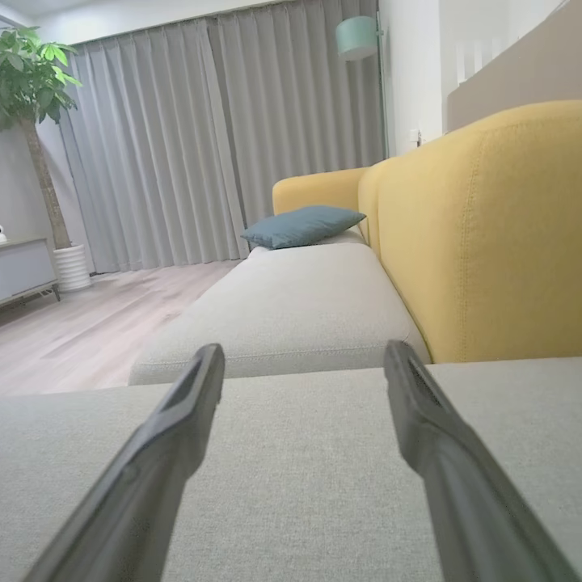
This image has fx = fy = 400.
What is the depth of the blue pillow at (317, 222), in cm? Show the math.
Real size ~ 51.4 cm
Edge pixels: (251, 241), (357, 211)
Size in the image = sqrt((357 - 251)**2 + (241 - 211)**2) = 110 px
Depth = focal length * real size / size in the image = 400 * 51.4 / 110 = 186.9 cm
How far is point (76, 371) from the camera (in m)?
1.635
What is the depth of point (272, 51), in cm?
339.3
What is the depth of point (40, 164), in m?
3.148
